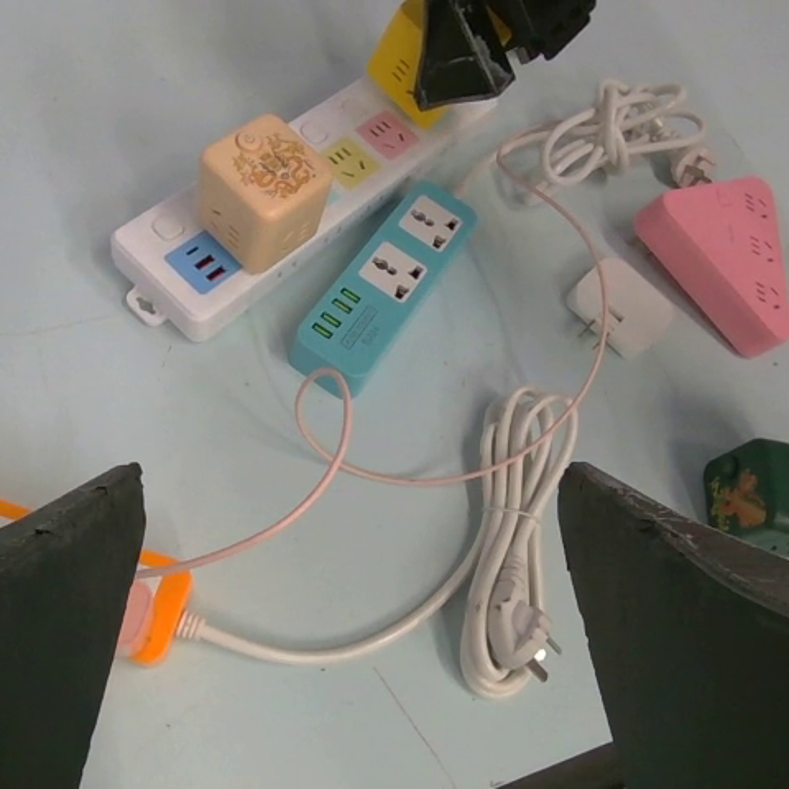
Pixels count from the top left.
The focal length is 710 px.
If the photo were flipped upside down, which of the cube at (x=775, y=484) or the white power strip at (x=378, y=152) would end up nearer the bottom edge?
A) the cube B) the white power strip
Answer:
B
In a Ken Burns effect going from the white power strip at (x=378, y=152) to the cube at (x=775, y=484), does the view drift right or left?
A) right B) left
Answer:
A
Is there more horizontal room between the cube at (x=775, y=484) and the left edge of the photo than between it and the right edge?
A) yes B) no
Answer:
A
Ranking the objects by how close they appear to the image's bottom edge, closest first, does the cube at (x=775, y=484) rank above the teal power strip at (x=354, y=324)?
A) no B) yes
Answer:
B
